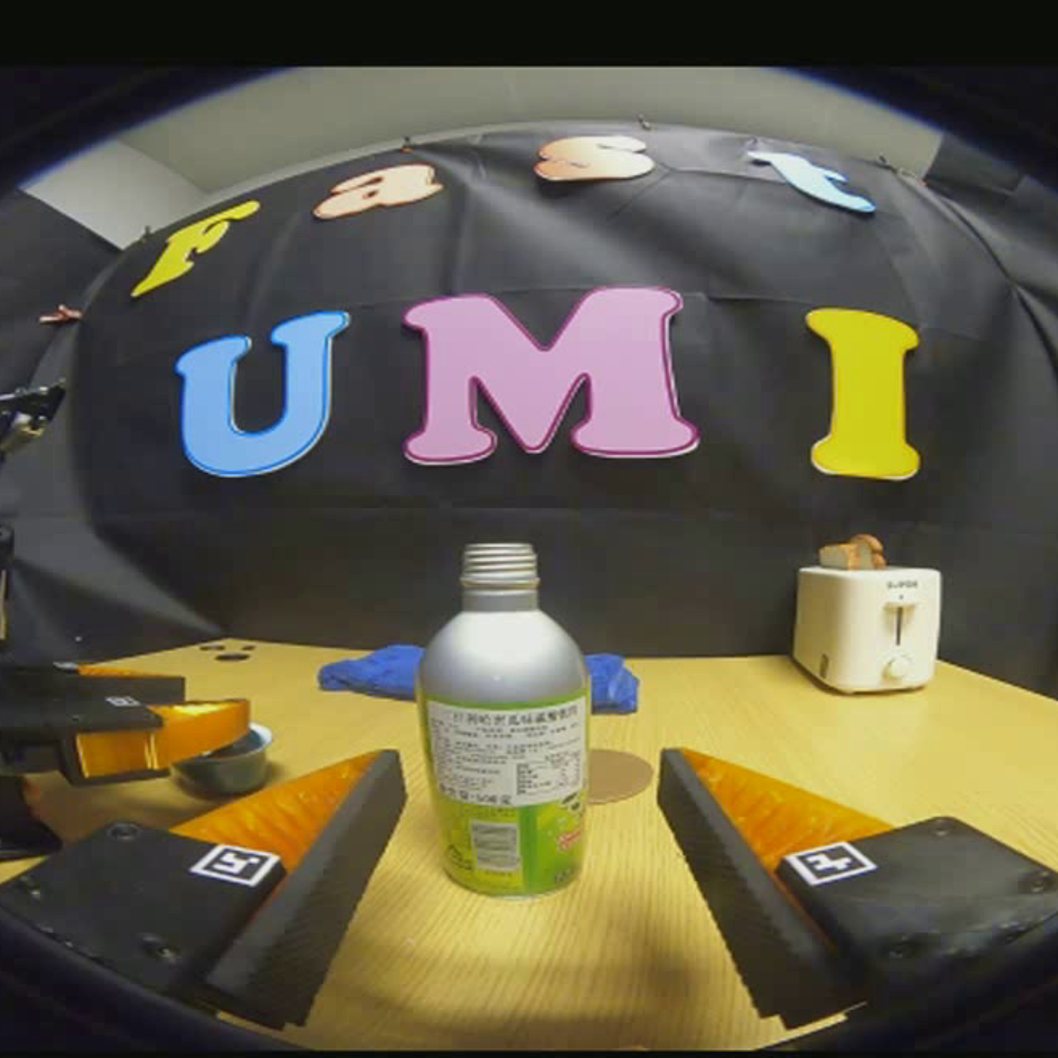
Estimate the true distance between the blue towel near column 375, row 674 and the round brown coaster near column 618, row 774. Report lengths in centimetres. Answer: Somewhere around 33.6 centimetres.
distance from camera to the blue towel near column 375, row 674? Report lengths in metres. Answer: I'd estimate 0.573 metres.
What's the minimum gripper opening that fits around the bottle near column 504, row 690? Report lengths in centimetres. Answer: It measures about 6.4 centimetres.
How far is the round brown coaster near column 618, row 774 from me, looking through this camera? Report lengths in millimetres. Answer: About 349 millimetres from the camera.
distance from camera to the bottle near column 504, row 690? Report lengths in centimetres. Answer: Maybe 17.5 centimetres.
